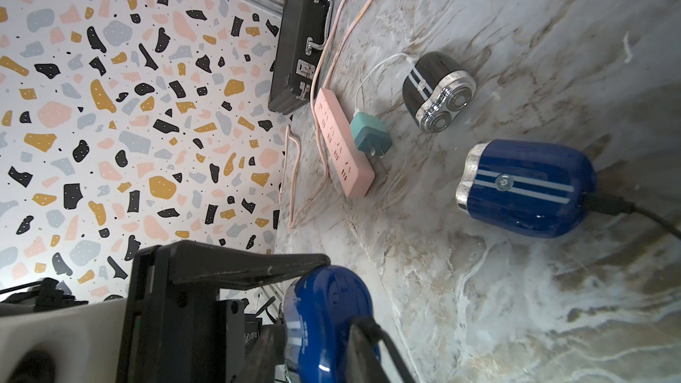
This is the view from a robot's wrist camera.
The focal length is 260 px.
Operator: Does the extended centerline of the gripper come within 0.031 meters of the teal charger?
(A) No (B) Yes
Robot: A
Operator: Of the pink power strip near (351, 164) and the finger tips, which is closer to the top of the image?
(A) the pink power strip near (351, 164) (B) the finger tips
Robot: A
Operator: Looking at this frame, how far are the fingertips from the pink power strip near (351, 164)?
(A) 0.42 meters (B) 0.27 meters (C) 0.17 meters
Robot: B
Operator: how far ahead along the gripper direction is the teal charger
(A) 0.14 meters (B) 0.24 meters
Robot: B
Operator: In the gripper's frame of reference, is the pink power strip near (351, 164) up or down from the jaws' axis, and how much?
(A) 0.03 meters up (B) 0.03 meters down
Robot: B
